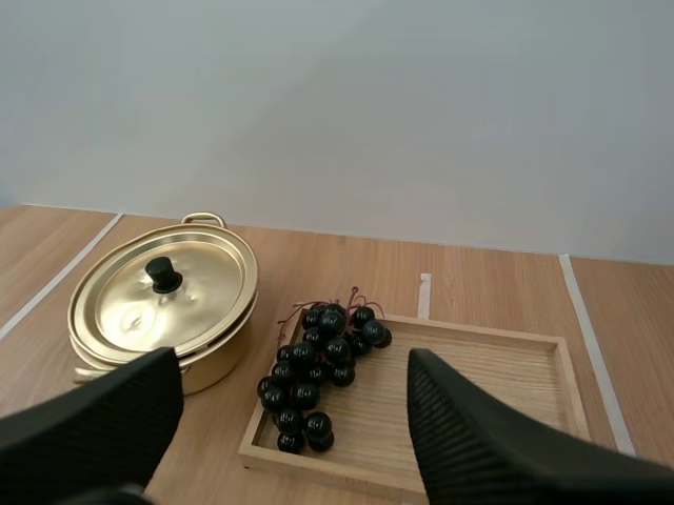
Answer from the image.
[INFO] viewer distance to the wooden tray at (495,363): 376 millimeters
[INFO] camera-nearest of pixel (236,314) and pixel (22,441): pixel (22,441)
[INFO] pixel (246,401) range from camera: 368 millimeters
[INFO] lens-to-pixel (401,157) distance: 453 millimeters
[INFO] depth difference (pixel (418,315) farther than pixel (248,294)): 69 millimeters
